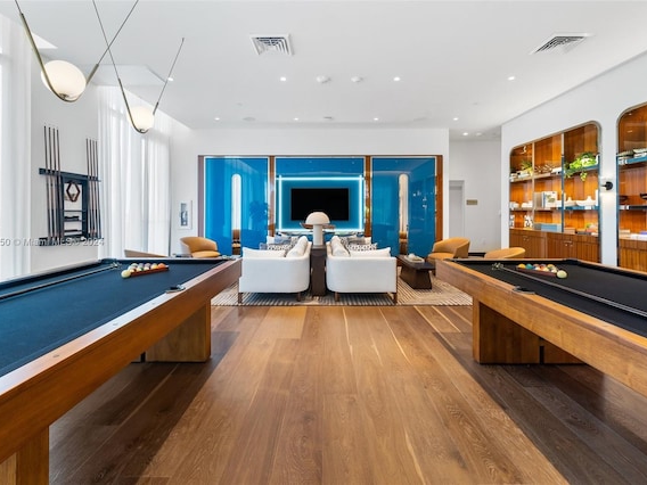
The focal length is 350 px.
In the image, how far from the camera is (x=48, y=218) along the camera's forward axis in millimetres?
4432

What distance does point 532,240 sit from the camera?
6.58 m

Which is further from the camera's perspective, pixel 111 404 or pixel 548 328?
pixel 111 404

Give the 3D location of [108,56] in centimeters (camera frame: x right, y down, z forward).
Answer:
(-277, -240, 445)

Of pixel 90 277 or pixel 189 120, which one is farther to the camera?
pixel 189 120

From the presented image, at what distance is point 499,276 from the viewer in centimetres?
272

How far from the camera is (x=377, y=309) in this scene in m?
4.61

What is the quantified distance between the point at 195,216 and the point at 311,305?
15.8ft

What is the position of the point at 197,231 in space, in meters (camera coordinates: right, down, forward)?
(-3.05, -0.26, 8.34)

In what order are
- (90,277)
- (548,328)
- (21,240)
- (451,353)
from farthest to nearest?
(21,240), (451,353), (90,277), (548,328)

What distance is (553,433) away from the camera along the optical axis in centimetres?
194

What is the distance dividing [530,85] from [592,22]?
1765mm

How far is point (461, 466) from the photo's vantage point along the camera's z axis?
1684 mm

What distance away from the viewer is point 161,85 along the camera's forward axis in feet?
17.8

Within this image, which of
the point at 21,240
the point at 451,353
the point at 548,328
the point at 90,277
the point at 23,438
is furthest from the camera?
the point at 21,240

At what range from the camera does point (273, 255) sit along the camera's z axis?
511 cm

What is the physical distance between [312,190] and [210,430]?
22.2 feet

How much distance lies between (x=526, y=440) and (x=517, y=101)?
5.96 m

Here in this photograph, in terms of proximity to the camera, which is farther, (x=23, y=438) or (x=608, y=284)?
(x=608, y=284)

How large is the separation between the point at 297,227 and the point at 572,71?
19.2 ft

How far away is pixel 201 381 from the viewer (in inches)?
102

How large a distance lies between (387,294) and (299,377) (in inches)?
119

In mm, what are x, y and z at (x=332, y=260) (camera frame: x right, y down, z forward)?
(120, 256, 4981)
